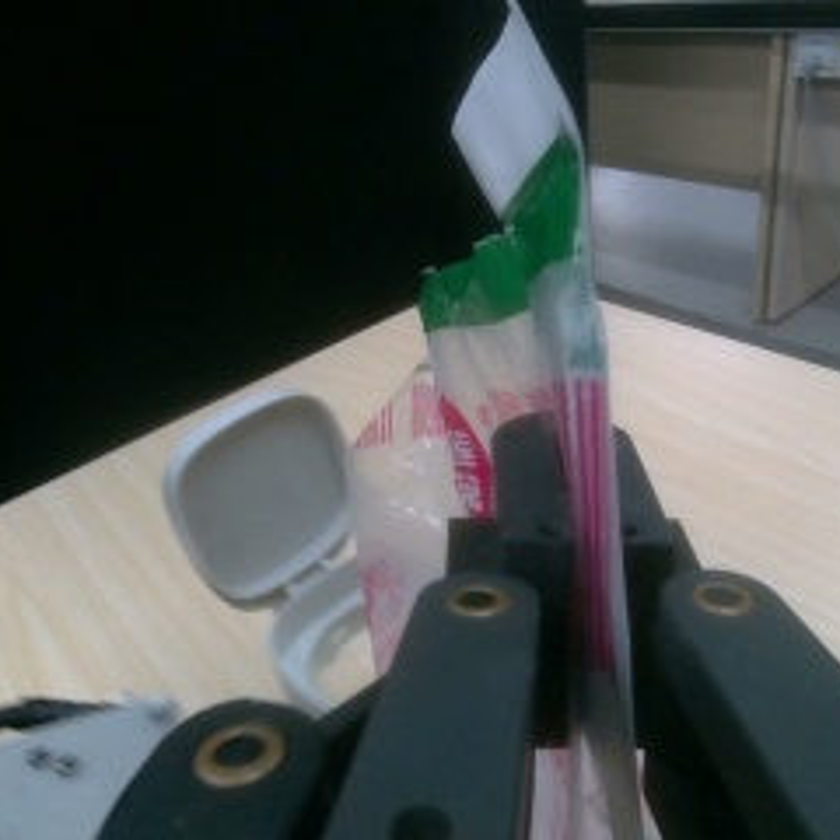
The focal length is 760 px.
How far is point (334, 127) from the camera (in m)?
1.133
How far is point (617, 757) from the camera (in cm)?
7.4
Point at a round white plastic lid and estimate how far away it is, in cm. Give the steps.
Pixel: (253, 477)
Edges: (182, 545), (342, 438)
Apparent span = √((342 − 182)² + (545 − 438)²) = 192 px
Physical span ≈ 7.5 cm
Distance from the camera = focal length × physical span / apparent span = 760 × 7.5 / 192 = 29.7 cm
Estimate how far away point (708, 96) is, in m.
1.751
